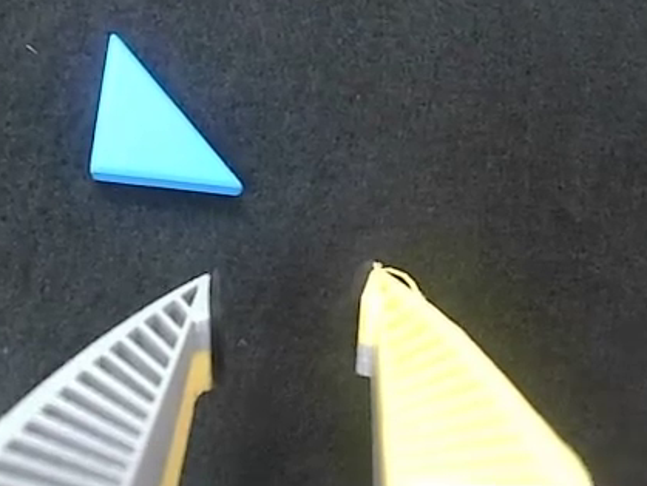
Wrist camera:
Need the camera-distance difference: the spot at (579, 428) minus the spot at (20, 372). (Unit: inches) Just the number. 1.0
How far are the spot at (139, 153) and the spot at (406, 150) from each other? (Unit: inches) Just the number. 2.6
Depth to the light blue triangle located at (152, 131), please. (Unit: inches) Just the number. 6.0
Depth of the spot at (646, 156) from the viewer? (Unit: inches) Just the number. 7.5
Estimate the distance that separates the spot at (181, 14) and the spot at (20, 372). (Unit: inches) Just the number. 3.6
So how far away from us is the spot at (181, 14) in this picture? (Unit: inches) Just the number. 6.7
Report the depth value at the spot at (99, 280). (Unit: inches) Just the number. 6.1
